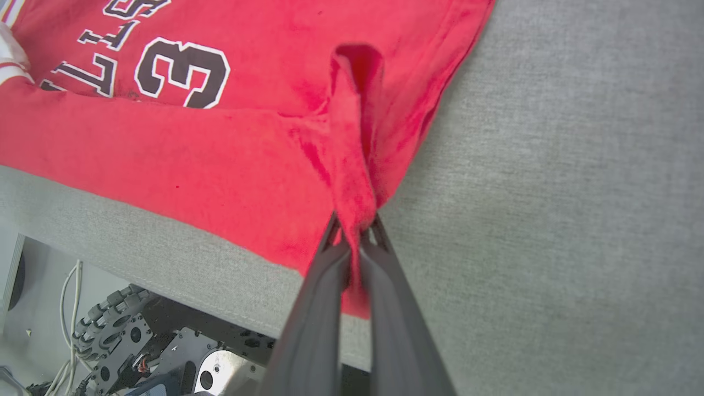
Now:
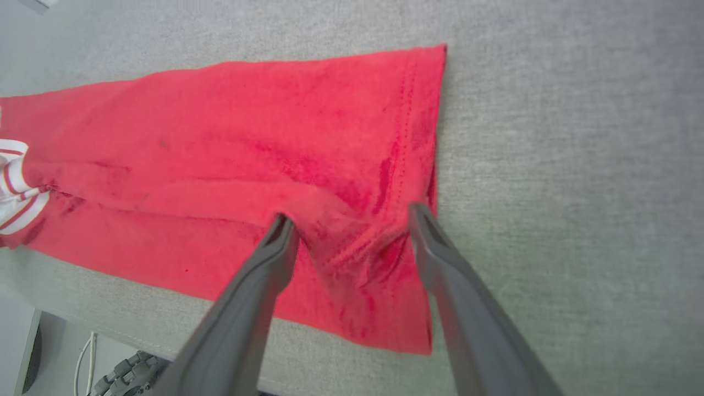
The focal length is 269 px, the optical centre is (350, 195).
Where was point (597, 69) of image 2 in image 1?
[612, 106]
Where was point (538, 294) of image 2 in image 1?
[517, 288]
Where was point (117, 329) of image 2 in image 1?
[137, 271]
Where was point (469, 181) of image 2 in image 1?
[480, 188]
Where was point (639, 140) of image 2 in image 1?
[630, 177]
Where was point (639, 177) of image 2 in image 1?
[620, 208]
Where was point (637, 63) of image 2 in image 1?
[647, 107]
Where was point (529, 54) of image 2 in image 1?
[557, 79]
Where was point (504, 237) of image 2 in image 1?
[500, 240]
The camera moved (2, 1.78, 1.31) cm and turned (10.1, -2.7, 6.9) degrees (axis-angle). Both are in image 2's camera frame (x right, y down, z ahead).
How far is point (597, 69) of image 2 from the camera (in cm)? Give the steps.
Match in image 1: (612, 106)
Lens distortion: too large to triangulate
Depth by eye: about 10.9 cm
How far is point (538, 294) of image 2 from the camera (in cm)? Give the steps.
Match in image 1: (517, 288)
Lens distortion: small
With the camera's turn undone = (517, 288) rotated by (-10.1, 2.7, -6.9) degrees = (563, 325)
Shift in y = 325 - 294 = 31 px
Pixels from centre = 325 - 195 = 130 px
Depth = (focal length * move down - pixels from centre * move ahead) / shift = (269 * 1.78 - 130 * 1.31) / 31 = (478.82 - 170.3) / 31 = 308.52 / 31 = 10.0 cm
